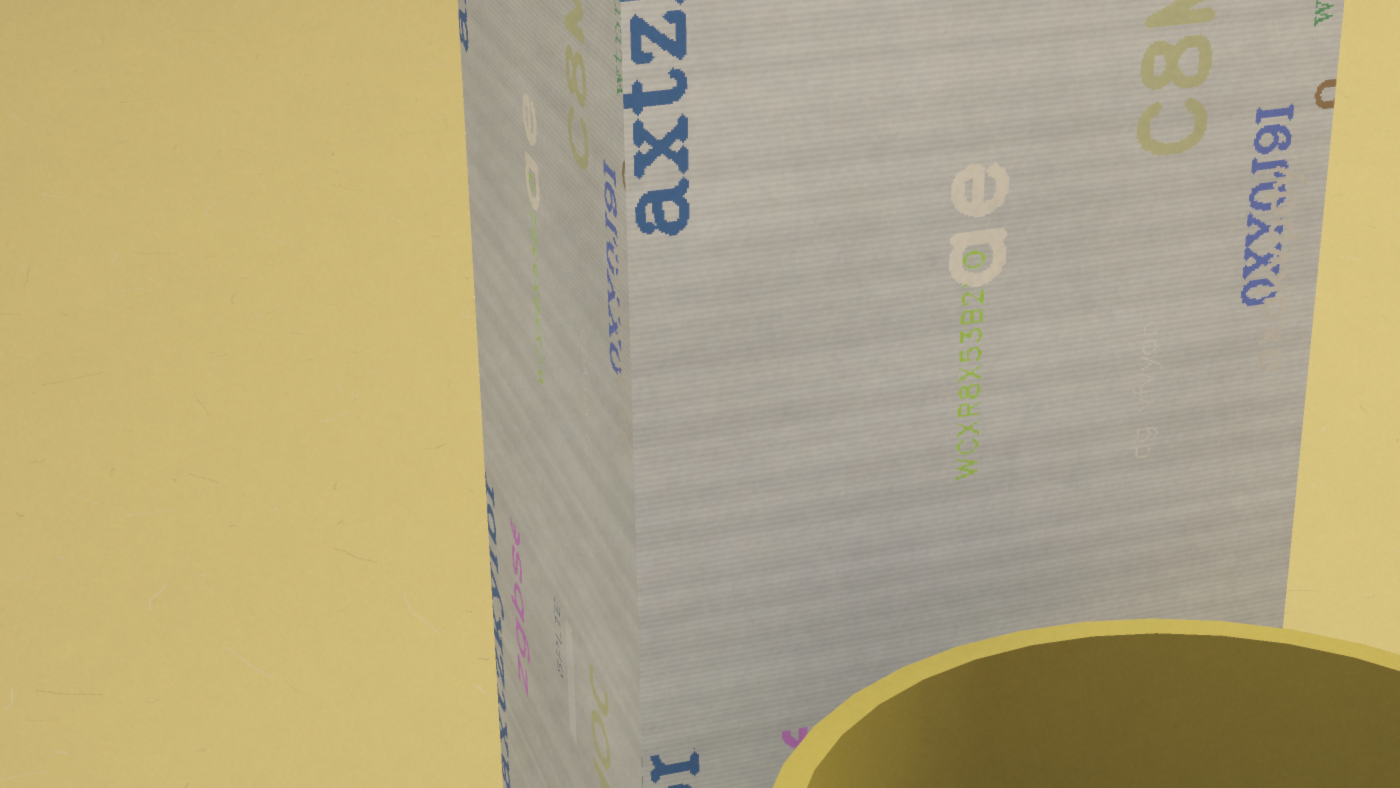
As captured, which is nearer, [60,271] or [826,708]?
[826,708]

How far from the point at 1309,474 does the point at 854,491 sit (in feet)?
0.931

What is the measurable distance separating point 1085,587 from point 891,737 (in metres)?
0.042

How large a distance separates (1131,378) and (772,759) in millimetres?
57

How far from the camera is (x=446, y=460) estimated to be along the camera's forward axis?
1.703ft

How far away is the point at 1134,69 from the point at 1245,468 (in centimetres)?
5.0

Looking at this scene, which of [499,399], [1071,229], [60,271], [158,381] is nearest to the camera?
[1071,229]

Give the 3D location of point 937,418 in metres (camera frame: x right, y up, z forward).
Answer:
(0.025, -0.003, 0.247)

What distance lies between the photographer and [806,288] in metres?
0.236

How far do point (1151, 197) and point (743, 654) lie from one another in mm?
64

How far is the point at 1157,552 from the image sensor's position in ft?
0.860

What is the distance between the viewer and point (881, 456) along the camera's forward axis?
24.6cm

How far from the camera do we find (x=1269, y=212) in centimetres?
24.9

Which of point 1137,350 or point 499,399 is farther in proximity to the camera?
point 499,399

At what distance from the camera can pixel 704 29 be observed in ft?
0.728

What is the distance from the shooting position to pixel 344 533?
1.601 feet

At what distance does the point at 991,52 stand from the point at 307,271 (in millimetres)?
417

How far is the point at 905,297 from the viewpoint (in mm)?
240

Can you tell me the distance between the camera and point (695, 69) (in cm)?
22.3

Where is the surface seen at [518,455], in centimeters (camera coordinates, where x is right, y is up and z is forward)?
(-2.3, -0.8, 29.3)

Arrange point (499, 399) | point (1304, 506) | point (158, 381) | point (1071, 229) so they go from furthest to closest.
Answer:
point (158, 381)
point (1304, 506)
point (499, 399)
point (1071, 229)

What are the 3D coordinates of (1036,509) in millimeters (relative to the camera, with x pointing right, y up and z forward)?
(36, -12, 255)

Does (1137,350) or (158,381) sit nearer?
(1137,350)
